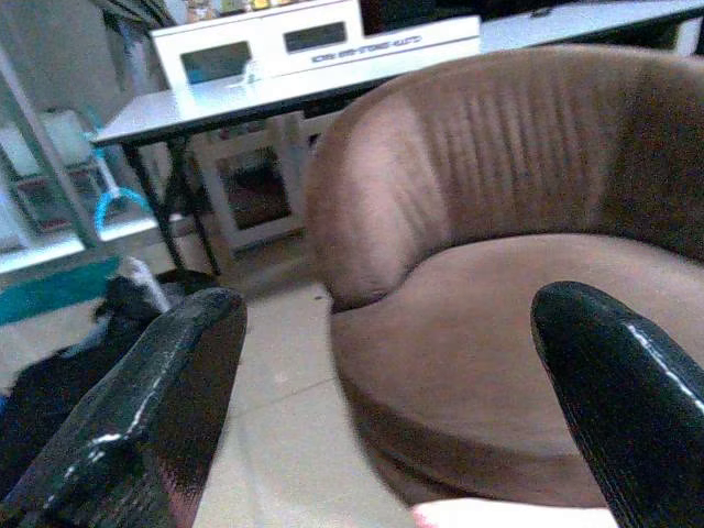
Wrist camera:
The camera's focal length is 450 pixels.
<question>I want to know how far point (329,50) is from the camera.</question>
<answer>around 1292mm</answer>
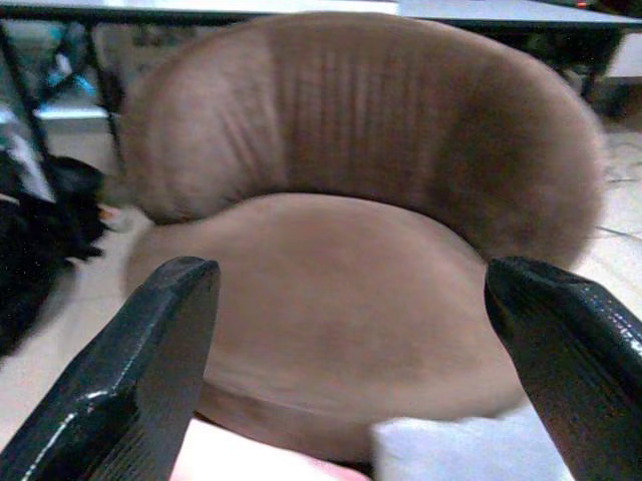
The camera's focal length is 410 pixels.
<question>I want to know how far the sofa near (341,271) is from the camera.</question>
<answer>around 650mm</answer>
